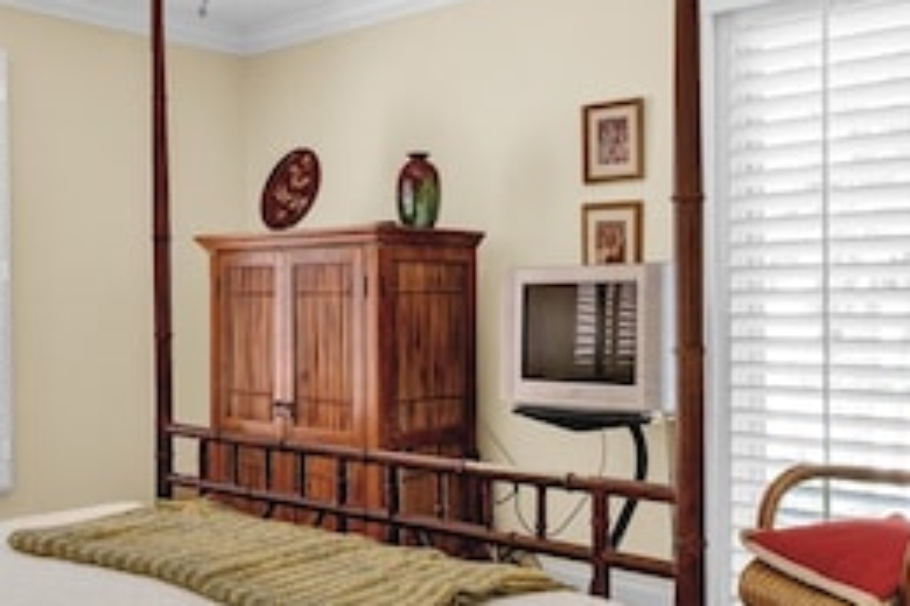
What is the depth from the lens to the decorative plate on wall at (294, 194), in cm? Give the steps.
Edges: (309, 147), (272, 231)
Physical size parallel to the image plane ≈ 39.9 cm
Size in the image = √((309 − 272)² + (231 − 147)²) = 92 px
Focal length ≈ 1110 px
Depth = focal length × physical size / size in the image = 1110 × 39.9 / 92 = 481.4 cm
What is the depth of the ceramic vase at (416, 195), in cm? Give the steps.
Edges: (418, 150), (418, 230)
Physical size parallel to the image plane ≈ 30.7 cm
Size in the image = 230 − 150 = 80 px
Depth = focal length × physical size / size in the image = 1110 × 30.7 / 80 = 426.0 cm
